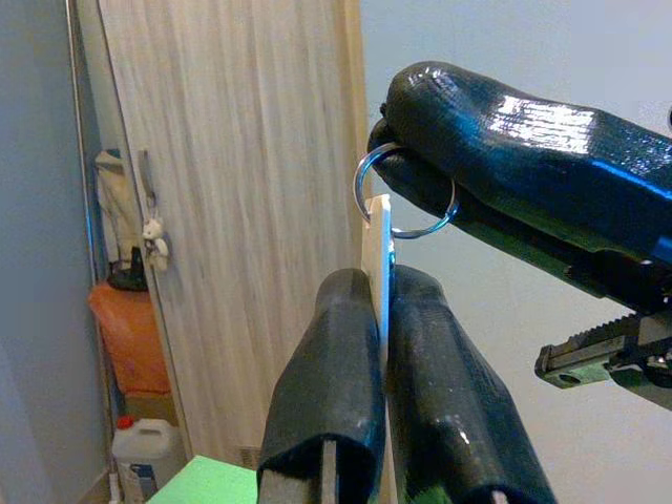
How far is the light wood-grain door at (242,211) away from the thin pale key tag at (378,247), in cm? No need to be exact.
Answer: 76 cm
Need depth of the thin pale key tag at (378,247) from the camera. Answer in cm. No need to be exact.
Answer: 9 cm
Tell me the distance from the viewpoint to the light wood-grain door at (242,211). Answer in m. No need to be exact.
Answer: 0.82 m
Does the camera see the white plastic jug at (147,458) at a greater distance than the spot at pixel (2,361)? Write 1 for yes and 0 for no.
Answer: 1
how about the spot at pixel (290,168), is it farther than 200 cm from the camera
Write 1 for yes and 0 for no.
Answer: 0
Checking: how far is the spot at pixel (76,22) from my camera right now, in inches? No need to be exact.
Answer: 38 in
